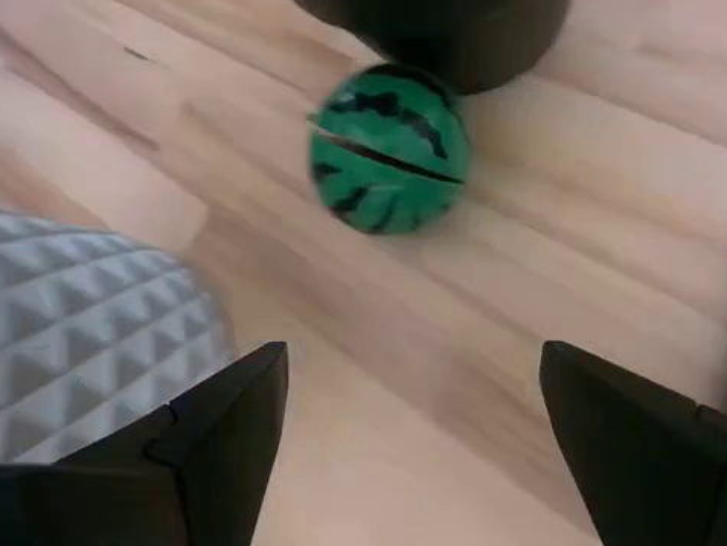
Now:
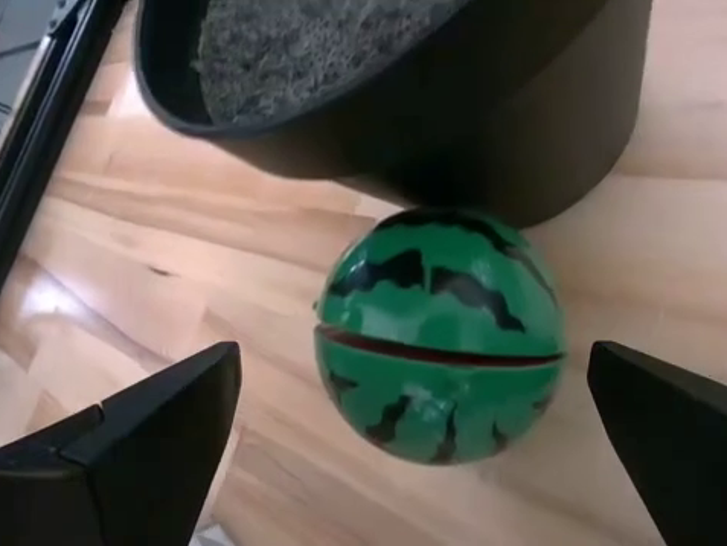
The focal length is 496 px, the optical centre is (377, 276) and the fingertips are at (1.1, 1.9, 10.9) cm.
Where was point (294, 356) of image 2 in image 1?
[267, 153]
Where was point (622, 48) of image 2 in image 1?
out of view
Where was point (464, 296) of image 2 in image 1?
[417, 130]
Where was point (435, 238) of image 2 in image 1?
[409, 89]
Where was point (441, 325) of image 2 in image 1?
[401, 144]
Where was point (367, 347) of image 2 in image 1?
[351, 149]
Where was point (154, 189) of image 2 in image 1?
out of view
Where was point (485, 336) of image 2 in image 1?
[424, 157]
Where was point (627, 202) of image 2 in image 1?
[532, 94]
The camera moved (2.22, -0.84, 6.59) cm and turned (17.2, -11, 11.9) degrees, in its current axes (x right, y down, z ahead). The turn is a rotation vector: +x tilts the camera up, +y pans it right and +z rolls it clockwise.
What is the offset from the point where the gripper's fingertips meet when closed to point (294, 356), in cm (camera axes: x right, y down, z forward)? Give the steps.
In image 1: (267, 153)
Lens distortion: small
With the camera's turn undone = (267, 153) rotated by (-17.2, 11, -11.9) degrees = (359, 319)
Parallax in x = 359 - 294 = 65 px
Pixels from centre = 359 - 377 = -18 px
Depth = (focal length × move right - pixels from centre × move ahead) / parallax = (496 × 2.22 - (-18) × 6.59) / 65 = (1101.12 - (-118.62)) / 65 = 1219.74 / 65 = 18.8 cm
Right of the camera = (x - centre x) × depth / focal length = (294 - 377) × 18.8 / 496 = -3.1 cm
Down from the camera = (y - centre y) × depth / focal length = (356 - 276) × 18.8 / 496 = 3.0 cm
From the fingertips = (right, down, depth) - fingertips = (-3.1, 3.0, 18.8) - (1.1, 1.9, 10.9) = (-4.2, 1.1, 7.9) cm
Is that point where the fingertips would close? no
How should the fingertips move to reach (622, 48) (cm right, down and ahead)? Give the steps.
In image 1: out of view, so can't triangulate
Depth ≈ 9.6 cm
Right of the camera = (x - centre x) × depth / focal length = (622 - 377) × 9.6 / 496 = 4.7 cm
Down from the camera = (y - centre y) × depth / focal length = (48 - 276) × 9.6 / 496 = -4.4 cm
From the fingertips = (right, down, depth) - fingertips = (4.7, -4.4, 9.6) - (1.1, 1.9, 10.9) = (3.6, -6.3, -1.3) cm
Is that point where the fingertips would close? no
